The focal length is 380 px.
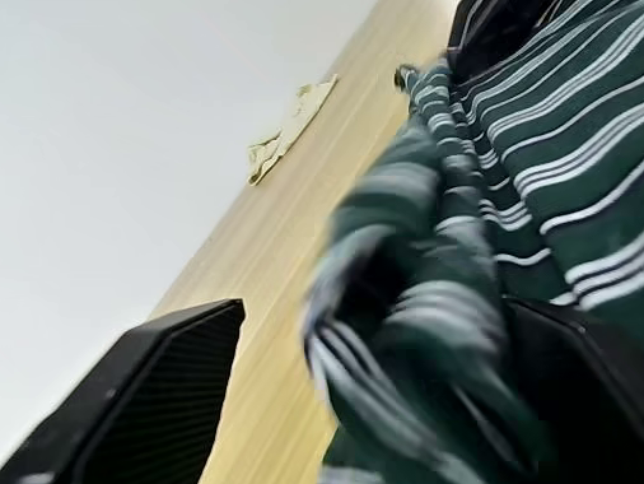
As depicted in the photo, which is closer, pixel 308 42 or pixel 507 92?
pixel 507 92

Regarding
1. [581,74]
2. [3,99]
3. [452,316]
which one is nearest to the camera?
[452,316]

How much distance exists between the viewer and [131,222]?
62.7 centimetres

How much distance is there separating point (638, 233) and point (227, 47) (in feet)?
2.36

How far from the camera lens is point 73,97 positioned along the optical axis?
588mm

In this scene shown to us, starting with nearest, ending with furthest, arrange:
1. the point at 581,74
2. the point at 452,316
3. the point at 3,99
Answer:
the point at 452,316, the point at 581,74, the point at 3,99

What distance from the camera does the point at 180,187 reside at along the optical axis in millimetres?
656

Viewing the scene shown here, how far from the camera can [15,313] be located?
0.56 metres

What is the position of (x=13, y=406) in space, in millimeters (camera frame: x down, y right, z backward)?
(224, -416, -552)

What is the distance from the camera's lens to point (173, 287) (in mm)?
621

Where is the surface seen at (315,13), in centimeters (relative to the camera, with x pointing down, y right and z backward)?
(-42.0, -1.0, -74.0)

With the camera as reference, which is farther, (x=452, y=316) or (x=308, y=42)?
(x=308, y=42)

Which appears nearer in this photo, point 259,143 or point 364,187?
point 364,187

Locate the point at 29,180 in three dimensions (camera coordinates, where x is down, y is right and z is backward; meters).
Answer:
(-0.081, -0.390, -0.565)

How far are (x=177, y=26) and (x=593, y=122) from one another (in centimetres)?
68.8

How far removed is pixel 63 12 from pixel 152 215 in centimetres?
29.3

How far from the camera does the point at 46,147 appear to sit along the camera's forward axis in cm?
57.4

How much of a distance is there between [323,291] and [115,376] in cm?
4.8

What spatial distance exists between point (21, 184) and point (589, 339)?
67.4 centimetres

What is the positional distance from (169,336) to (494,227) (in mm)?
99

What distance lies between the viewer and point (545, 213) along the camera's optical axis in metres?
0.11

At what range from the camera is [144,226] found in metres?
0.63

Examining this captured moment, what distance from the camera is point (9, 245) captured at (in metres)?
0.55
